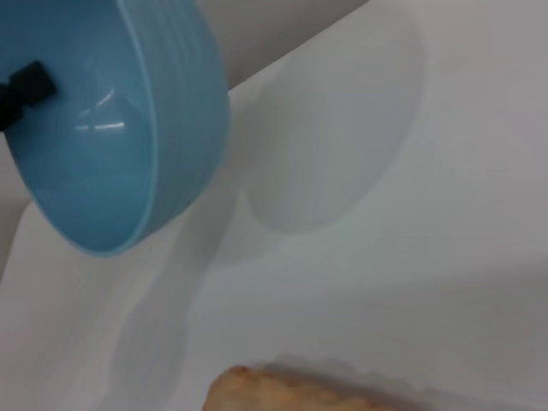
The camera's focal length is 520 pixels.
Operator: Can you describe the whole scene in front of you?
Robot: A smooth blue container is tipped at the upper left, with a small black object at its opening by the edge of the view. Below it is a plain white surface with soft grey shadows. Part of a bumpy golden-brown item pokes in at the bottom.
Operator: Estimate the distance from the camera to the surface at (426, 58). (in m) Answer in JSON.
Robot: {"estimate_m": 0.332}
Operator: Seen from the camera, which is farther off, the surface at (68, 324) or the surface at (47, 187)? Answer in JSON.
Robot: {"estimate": "surface at (68, 324)"}
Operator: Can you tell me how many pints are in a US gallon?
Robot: There are 8 pints in a US gallon.
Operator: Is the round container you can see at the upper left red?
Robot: No, it's blue.
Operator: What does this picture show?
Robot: A blue, rounded container is tilted above a white surface, with a lumpy golden-brown object at the bottom edge of the view.
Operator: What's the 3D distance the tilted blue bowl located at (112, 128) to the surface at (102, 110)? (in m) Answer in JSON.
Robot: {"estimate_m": 0.013}
